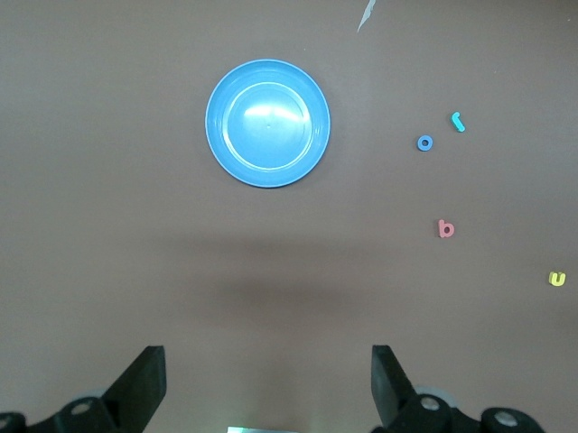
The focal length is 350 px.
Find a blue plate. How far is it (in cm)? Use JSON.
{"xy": [267, 122], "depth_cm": 56.9}
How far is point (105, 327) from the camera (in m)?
0.636
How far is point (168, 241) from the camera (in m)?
0.608
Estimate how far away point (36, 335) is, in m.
0.639
